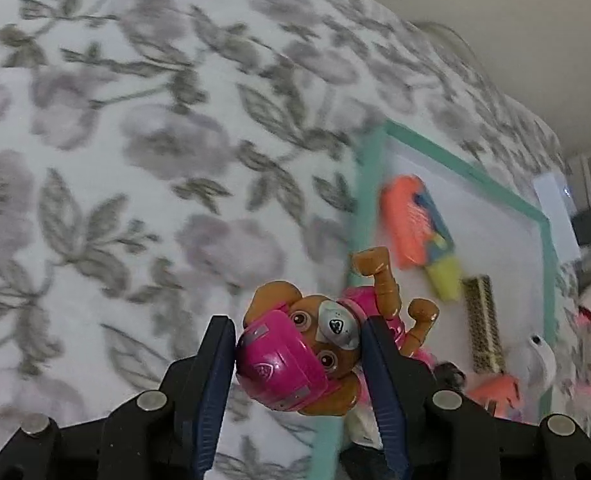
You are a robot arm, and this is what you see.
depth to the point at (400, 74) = 37.4 centimeters
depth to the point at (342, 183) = 29.9 centimeters
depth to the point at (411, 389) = 8.1 centimeters
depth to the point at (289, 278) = 25.8 centimeters
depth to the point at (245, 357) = 11.4 centimeters
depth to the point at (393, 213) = 28.9 centimeters
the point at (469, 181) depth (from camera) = 34.4 centimeters
